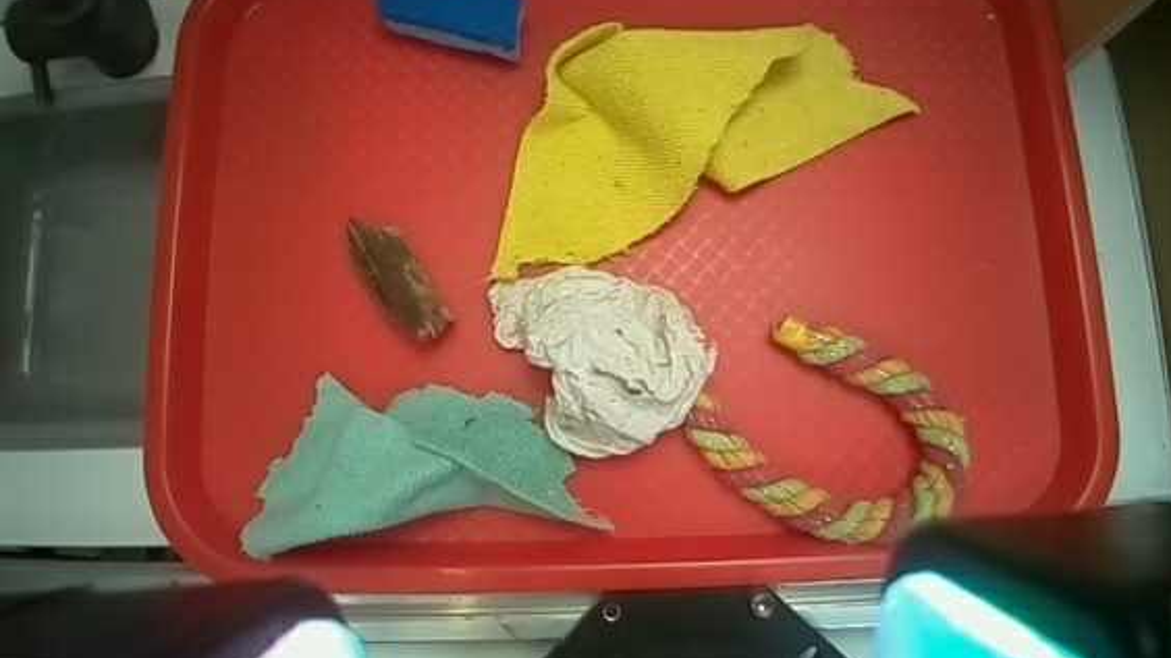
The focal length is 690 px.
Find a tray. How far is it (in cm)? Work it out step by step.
Location: (273, 152)
Edges: (156, 263), (1088, 243)
Size in the image = sqrt((1088 - 156)**2 + (263 - 243)**2) = 932 px
Real size ~ 40.6 cm
Depth = focal length * real size / size in the image = 690 * 40.6 / 932 = 30.1 cm
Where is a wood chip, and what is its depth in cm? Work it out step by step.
Location: (399, 277)
Edges: (371, 292), (420, 262)
Size in the image = sqrt((420 - 371)**2 + (292 - 262)**2) = 57 px
Real size ~ 2.4 cm
Depth = focal length * real size / size in the image = 690 * 2.4 / 57 = 29.1 cm
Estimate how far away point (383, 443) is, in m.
0.26
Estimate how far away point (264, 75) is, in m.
0.30
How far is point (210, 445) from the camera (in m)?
0.29
